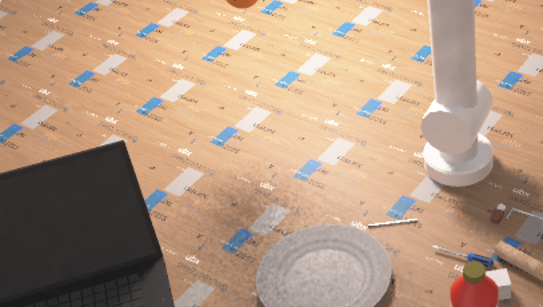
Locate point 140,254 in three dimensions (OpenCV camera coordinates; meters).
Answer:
(-0.215, 0.167, 1.509)

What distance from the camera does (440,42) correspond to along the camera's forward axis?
54.49 inches

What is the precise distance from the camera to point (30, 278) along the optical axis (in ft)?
4.885

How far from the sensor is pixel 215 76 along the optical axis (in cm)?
190.3

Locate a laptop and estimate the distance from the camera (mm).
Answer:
[44,287], 1501 mm

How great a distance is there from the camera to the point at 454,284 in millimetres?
1234

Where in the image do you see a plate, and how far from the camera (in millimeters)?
(323, 275), 1435 millimeters

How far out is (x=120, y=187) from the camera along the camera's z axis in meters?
1.454

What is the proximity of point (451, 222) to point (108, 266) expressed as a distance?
573 millimetres

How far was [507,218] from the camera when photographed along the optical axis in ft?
4.800

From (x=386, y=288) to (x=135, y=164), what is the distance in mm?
588

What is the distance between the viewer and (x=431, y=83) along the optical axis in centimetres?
177.2

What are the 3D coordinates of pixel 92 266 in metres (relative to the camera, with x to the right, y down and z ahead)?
(-0.292, 0.185, 1.501)

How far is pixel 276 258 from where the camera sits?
146.9 centimetres
